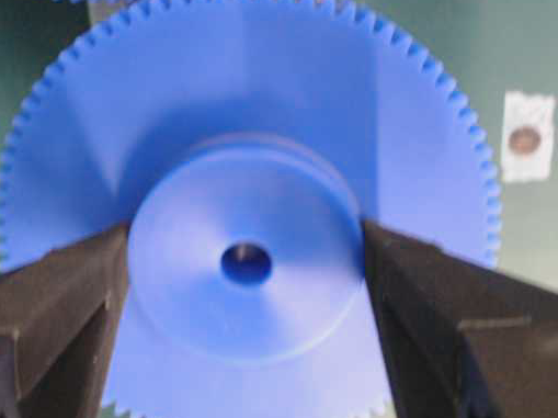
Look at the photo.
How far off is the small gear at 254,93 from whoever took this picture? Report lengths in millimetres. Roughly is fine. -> Approx. 160 mm.
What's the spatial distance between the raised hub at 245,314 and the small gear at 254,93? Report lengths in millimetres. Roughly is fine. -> Approx. 51 mm.
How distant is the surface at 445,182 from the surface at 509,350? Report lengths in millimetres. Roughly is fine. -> Approx. 82 mm.
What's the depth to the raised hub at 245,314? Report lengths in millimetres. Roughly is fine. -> Approx. 162 mm.
